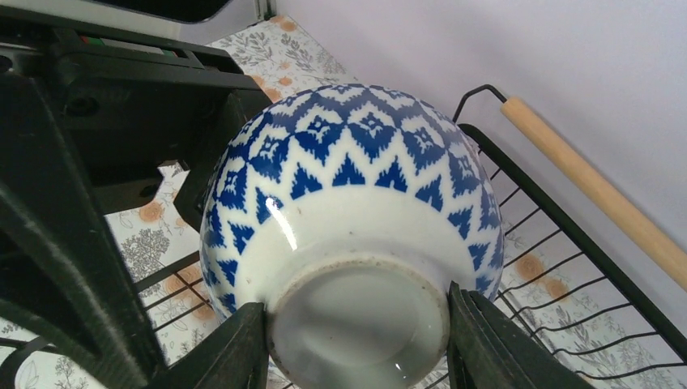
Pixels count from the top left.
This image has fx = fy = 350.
The camera is separated from the spot at column 563, row 169 by 295 millimetres.
The image puts the spot at column 78, row 94 at a depth of 91 millimetres.
From where the picture was taken, the spot at column 78, row 217 is about 75 millimetres away.
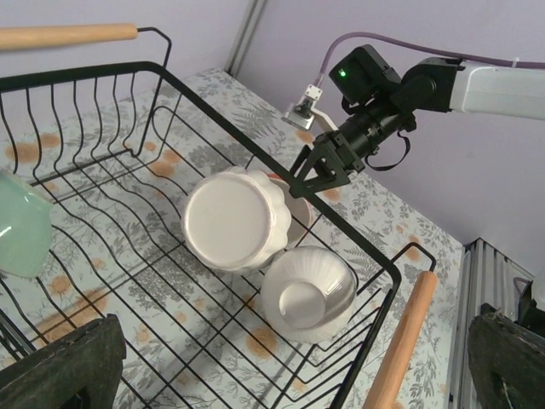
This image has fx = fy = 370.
The camera is separated from the spot at column 507, row 338 by 76 millimetres.
The image puts the spot at column 526, row 236 at a depth of 807 millimetres.
From where the picture was taken, the spot at column 109, row 54 is about 560 millimetres away.
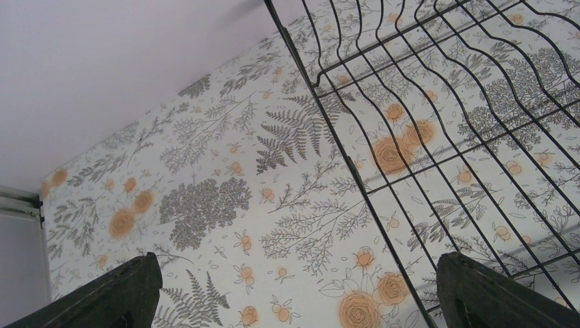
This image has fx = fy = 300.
The camera is separated from the spot at column 132, row 225 by 396 millimetres.
The image puts the spot at column 245, row 300 at a depth of 323 millimetres.
From where the picture was taken, the spot at column 405, row 288 is about 288 millimetres away.
